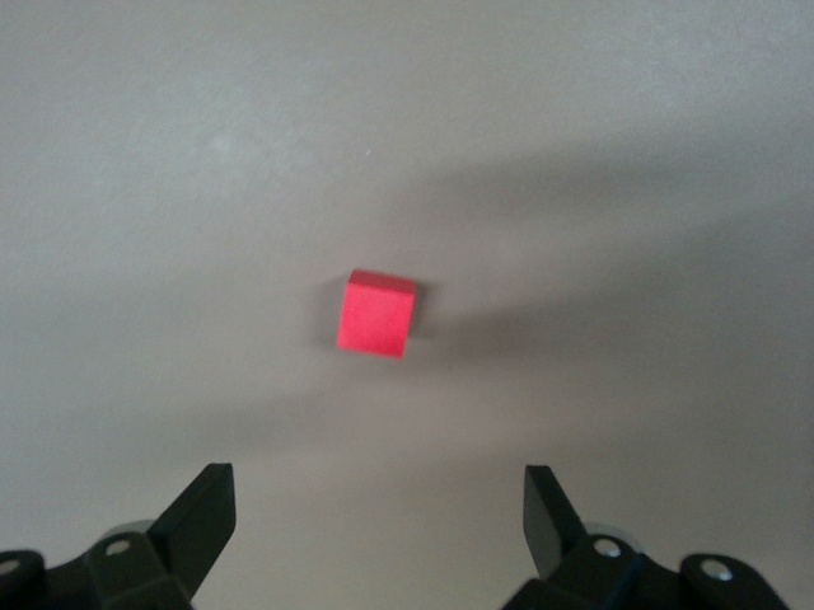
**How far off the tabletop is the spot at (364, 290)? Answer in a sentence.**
Its height is 26 millimeters.

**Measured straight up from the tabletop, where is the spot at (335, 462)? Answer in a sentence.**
It's 0 millimeters up.

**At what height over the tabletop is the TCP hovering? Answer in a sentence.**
The drop is 139 millimeters.

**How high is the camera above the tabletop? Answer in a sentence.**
The camera is at 279 millimeters.

